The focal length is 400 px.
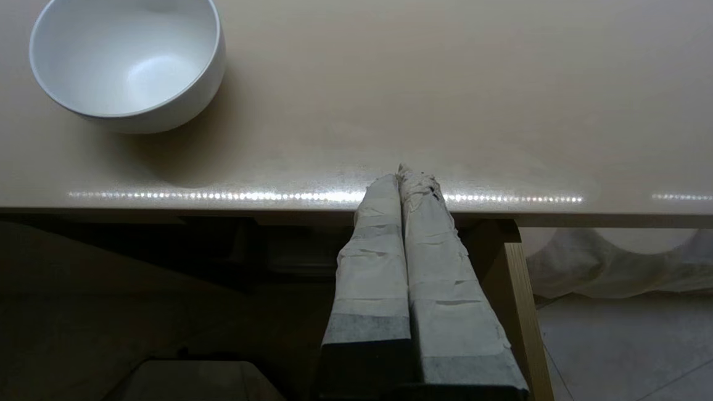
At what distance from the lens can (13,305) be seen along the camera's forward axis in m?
1.216

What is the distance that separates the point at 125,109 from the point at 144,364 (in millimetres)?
840

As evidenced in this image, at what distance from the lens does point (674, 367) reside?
1168 mm

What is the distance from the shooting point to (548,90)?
31.9 cm

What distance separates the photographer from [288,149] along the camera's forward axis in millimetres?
300

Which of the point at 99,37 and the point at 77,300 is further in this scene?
the point at 77,300

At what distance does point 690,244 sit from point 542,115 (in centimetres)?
62.9

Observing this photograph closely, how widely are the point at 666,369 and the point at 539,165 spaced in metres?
1.306

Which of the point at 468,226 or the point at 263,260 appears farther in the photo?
the point at 263,260

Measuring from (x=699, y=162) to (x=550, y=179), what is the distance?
12.4 cm

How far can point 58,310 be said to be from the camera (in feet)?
3.983

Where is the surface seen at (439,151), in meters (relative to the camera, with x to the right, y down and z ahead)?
(0.063, -0.037, 0.301)

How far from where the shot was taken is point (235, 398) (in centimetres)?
85.7

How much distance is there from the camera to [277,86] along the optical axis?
0.316 m

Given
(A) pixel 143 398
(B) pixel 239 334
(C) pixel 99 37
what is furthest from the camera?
(B) pixel 239 334

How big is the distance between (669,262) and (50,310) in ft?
5.270

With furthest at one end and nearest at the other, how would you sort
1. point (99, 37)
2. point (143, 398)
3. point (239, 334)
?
point (239, 334) > point (143, 398) > point (99, 37)

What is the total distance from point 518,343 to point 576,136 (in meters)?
0.169

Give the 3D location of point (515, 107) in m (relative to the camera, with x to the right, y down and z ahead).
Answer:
(0.127, -0.074, 0.313)

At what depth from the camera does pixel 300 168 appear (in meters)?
0.296

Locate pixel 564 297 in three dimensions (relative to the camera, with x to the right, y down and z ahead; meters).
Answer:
(0.657, 0.307, 1.224)

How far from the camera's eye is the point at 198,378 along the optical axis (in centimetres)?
89.8

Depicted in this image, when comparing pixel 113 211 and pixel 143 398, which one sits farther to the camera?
pixel 143 398
